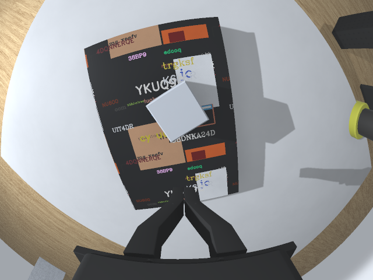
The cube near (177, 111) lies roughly 77 mm from the fingertips.
